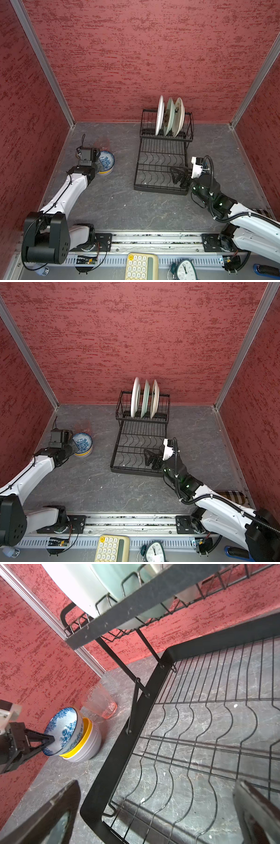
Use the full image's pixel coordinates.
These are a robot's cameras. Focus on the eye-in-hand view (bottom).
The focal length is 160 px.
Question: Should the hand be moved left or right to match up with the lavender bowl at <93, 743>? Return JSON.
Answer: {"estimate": "left"}

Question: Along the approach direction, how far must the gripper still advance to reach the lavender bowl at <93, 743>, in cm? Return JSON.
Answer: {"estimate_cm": 26.5}

